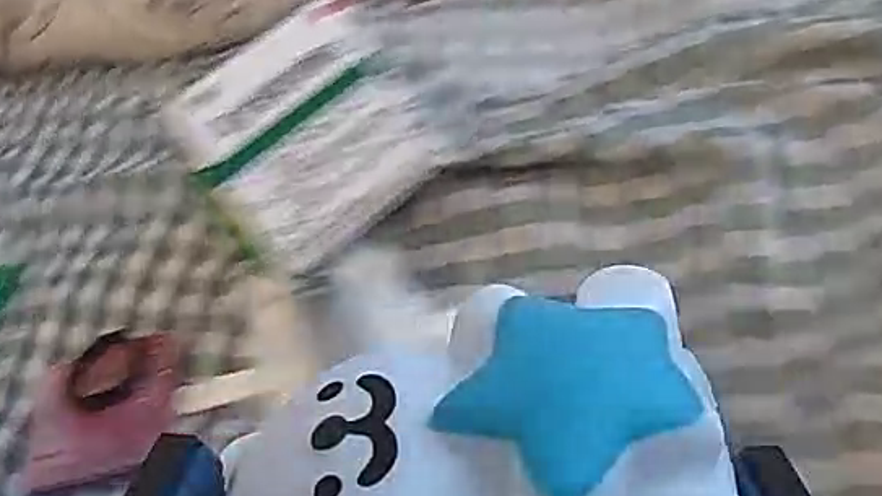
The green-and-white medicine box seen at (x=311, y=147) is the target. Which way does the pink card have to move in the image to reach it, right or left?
right
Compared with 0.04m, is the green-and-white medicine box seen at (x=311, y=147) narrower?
nope
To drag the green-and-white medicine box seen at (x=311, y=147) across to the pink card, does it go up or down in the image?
down
